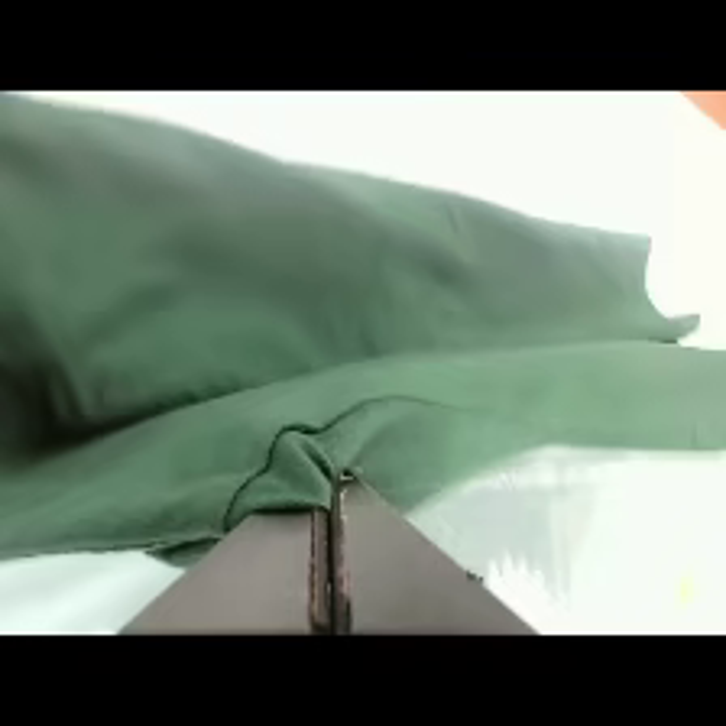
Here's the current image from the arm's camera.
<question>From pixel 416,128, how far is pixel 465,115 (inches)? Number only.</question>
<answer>2.3</answer>
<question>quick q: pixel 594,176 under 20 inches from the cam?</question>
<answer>no</answer>
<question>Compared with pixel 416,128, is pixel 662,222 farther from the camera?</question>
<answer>yes</answer>
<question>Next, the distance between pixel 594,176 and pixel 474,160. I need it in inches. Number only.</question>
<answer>6.8</answer>
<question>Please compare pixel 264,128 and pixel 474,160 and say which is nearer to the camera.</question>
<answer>pixel 264,128</answer>
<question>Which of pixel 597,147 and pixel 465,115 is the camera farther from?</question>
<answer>pixel 597,147</answer>
